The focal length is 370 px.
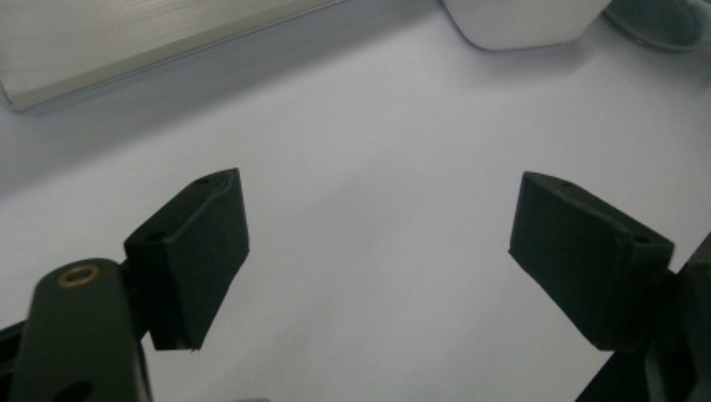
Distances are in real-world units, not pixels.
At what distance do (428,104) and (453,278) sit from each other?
0.405 feet

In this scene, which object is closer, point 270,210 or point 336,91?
point 270,210

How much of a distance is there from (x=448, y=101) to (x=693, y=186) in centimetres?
19.4

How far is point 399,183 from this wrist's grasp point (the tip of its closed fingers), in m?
0.119

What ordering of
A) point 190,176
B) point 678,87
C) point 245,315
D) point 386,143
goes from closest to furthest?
point 245,315 → point 190,176 → point 386,143 → point 678,87

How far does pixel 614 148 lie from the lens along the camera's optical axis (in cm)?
27.1

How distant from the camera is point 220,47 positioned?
24.5cm

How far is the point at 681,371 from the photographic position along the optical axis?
62mm

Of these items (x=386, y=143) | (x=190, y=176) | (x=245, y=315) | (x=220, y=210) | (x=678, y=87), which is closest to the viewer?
(x=220, y=210)

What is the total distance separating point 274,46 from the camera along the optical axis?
254 millimetres

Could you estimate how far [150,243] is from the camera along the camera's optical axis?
0.070m

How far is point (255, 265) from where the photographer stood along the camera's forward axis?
18.7 centimetres

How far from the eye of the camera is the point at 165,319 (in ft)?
0.246

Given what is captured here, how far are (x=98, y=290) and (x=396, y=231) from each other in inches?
6.34

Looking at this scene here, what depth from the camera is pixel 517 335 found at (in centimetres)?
19.6

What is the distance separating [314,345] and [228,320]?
0.043 meters

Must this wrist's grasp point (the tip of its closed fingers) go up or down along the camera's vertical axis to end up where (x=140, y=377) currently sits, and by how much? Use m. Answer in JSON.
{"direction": "down", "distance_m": 0.029}

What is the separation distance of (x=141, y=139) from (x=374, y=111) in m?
0.143

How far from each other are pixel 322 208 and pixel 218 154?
6.8 centimetres

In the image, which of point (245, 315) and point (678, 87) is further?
point (678, 87)

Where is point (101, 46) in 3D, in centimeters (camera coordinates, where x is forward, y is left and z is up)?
(21.3, 15.0, 9.2)

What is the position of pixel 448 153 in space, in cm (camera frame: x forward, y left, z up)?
(24.1, -6.1, 3.2)

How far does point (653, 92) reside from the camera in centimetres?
30.6

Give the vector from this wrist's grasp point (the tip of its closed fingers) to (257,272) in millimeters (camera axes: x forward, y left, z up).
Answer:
(78, 55, -41)

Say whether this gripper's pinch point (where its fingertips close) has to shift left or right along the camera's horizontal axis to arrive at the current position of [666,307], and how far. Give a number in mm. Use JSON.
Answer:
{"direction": "right", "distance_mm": 56}

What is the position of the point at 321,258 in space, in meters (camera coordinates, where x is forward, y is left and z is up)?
(0.195, 0.018, -0.031)

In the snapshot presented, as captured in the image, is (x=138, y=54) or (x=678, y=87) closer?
(x=138, y=54)
